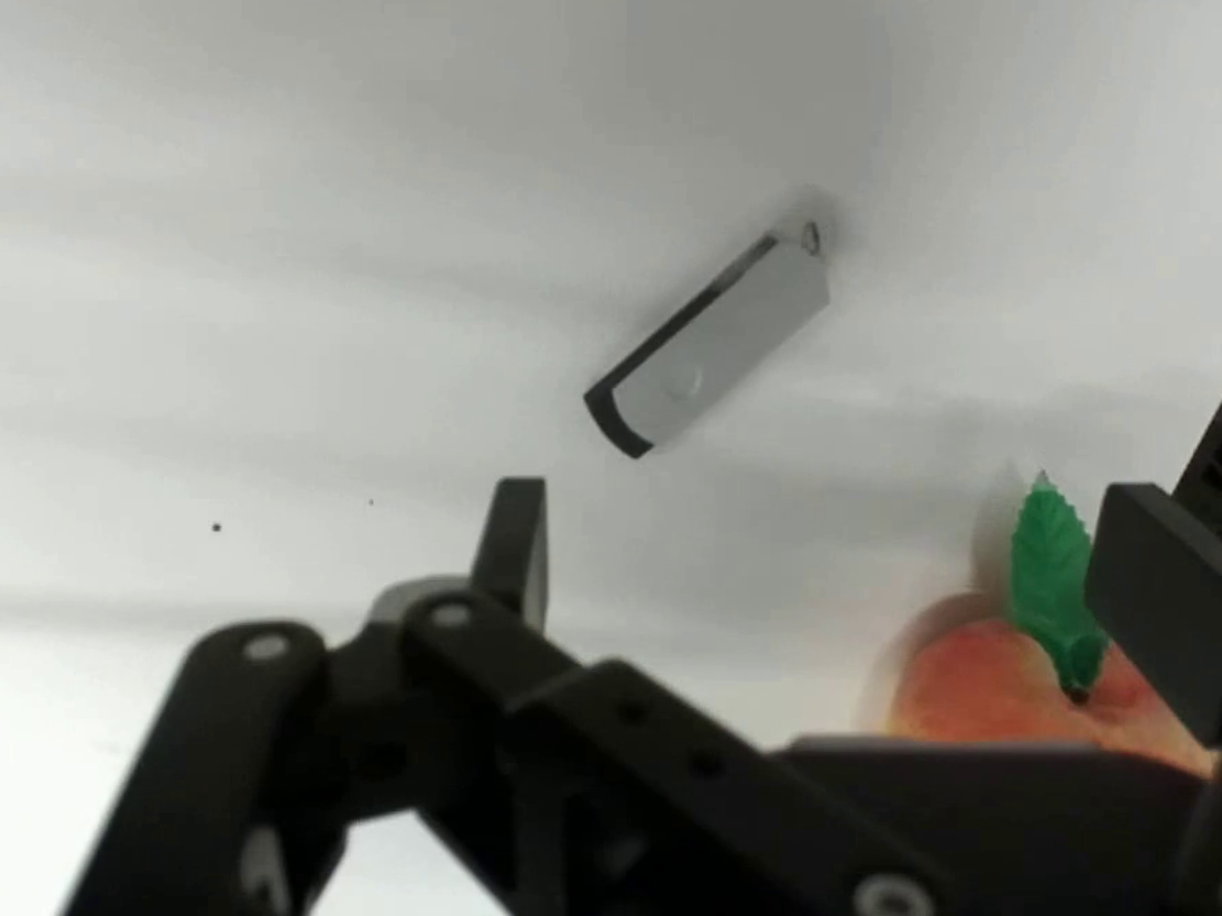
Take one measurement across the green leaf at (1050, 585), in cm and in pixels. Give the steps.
Physical size ≈ 5.0 cm
Edges: (1031, 485), (1072, 697)
Size in pixels = sqrt((1072 - 1031)^2 + (697 - 485)^2) = 216 px
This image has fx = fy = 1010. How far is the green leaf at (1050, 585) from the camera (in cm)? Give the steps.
Depth = focal length * physical size / size in pixels = 1010 * 5.0 / 216 = 23.4 cm
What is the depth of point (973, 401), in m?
0.238
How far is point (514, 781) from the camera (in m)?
0.097
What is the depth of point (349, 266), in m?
0.186
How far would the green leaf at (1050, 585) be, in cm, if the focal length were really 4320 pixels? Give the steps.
Depth = focal length * physical size / size in pixels = 4320 * 5.0 / 216 = 100.0 cm
